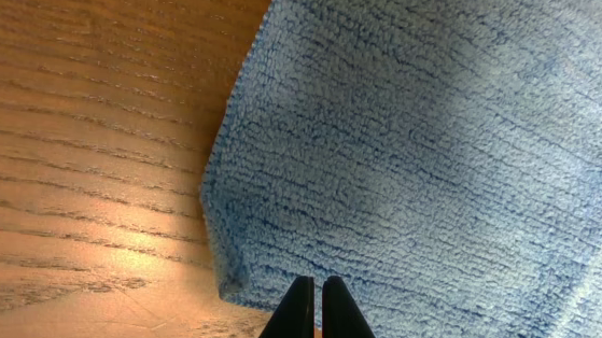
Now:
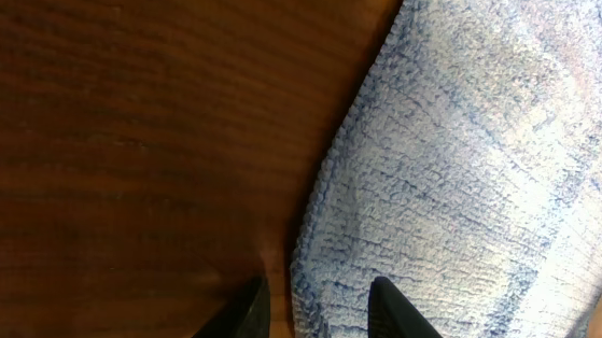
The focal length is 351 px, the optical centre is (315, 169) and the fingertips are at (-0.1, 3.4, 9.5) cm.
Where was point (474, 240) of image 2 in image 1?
[458, 207]
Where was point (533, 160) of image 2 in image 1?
[539, 117]
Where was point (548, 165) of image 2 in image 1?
[572, 124]
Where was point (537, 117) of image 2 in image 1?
[517, 60]
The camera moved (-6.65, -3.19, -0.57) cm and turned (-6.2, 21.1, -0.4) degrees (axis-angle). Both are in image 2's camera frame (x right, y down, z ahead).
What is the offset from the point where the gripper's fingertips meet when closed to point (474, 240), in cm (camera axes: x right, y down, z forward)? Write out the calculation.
Match in image 1: (458, 207)
Lens distortion: small
Without the rotation = (458, 207) rotated by (6.2, -21.1, 0.4) degrees = (321, 168)
Shift in x = 321 - 474 = -153 px
Pixels from centre = 321 - 315 = 6 px
Depth = (focal length × move right - pixels from centre × move ahead) / shift = (351 × (-6.65) - 6 × (-0.57)) / (-153) = (-2334.15 - (-3.42)) / (-153) = -2330.73 / (-153) = 15.2 cm
Right of the camera = (x - centre x) × depth / focal length = (474 - 315) × 15.2 / 351 = 6.9 cm
Down from the camera = (y - centre y) × depth / focal length = (240 - 169) × 15.2 / 351 = 3.1 cm
From the fingertips = (right, down, depth) - fingertips = (6.9, 3.1, 15.2) - (-0.1, 3.4, 9.5) = (7.0, -0.3, 5.7) cm
Between the fingers? no
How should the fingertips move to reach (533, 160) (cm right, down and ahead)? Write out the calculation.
Match in image 1: (539, 117)
Lens distortion: small
Without the rotation = (539, 117) rotated by (6.2, -21.1, 0.4) degrees = (389, 88)
Shift in x = 389 - 533 = -144 px
Pixels from centre = 389 - 315 = 74 px
Depth = (focal length × move right - pixels from centre × move ahead) / shift = (351 × (-6.65) - 74 × (-0.57)) / (-144) = (-2334.15 - (-42.18)) / (-144) = -2291.97 / (-144) = 15.9 cm
Right of the camera = (x - centre x) × depth / focal length = (533 - 315) × 15.9 / 351 = 9.9 cm
Down from the camera = (y - centre y) × depth / focal length = (160 - 169) × 15.9 / 351 = -0.4 cm
From the fingertips = (right, down, depth) - fingertips = (9.9, -0.4, 15.9) - (-0.1, 3.4, 9.5) = (10.0, -3.8, 6.4) cm
Between the fingers? no
